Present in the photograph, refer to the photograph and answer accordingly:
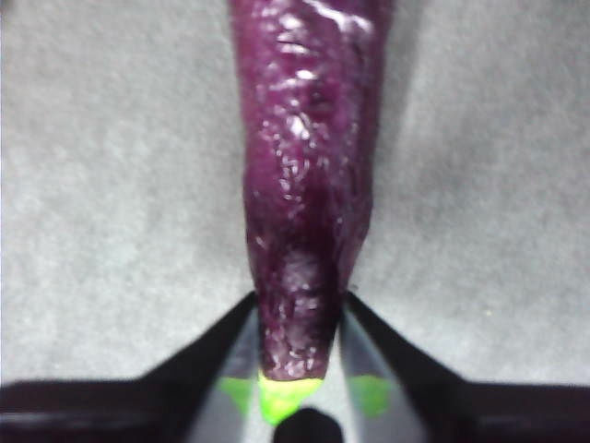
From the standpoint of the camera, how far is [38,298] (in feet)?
0.529

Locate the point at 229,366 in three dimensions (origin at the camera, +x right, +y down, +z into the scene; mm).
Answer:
(-15, 30, 86)

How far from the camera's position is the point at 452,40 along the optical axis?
0.412ft

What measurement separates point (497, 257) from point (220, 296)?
9.7 cm

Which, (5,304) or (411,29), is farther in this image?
(5,304)

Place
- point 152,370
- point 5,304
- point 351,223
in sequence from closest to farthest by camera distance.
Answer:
point 152,370 < point 351,223 < point 5,304

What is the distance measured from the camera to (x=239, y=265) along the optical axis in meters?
0.149

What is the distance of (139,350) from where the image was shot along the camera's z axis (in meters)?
0.161

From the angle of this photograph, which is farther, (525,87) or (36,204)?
(36,204)

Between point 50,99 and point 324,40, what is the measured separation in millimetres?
105

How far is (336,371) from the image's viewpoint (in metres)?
0.154

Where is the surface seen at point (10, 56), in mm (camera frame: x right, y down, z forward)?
(-100, -56, 142)

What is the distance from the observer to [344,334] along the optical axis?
0.115 m

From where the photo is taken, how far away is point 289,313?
0.111 metres

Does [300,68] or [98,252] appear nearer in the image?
[300,68]

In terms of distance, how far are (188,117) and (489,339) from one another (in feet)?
0.421

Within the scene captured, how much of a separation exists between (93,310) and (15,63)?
9.2 cm

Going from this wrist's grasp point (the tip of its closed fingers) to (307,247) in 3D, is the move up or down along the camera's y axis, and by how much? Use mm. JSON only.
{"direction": "up", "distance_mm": 19}

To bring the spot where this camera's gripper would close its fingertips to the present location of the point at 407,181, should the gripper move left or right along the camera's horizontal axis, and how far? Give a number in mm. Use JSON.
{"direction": "right", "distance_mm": 35}

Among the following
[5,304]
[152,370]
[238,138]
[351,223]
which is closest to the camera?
[152,370]

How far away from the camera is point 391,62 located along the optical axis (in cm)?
12.9

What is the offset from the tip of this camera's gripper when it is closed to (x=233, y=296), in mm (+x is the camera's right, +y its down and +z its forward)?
(-25, 2, 18)

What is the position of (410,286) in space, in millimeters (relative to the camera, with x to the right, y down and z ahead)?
(38, 23, 144)

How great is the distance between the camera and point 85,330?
0.162m

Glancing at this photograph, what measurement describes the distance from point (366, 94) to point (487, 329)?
0.311ft

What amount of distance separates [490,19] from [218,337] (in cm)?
11.8

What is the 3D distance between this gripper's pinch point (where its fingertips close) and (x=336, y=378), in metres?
0.041
